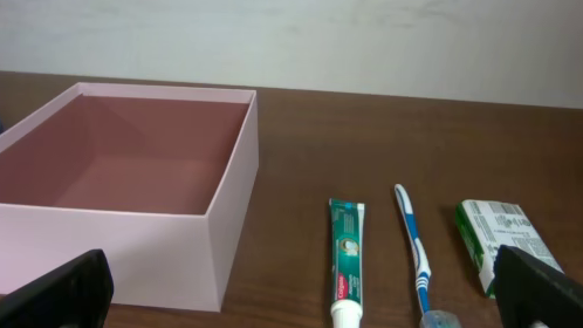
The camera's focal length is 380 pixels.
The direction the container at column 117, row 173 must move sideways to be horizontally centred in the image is right.
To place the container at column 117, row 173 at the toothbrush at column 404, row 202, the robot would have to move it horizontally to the right in the image.
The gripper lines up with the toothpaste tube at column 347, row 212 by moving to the right.
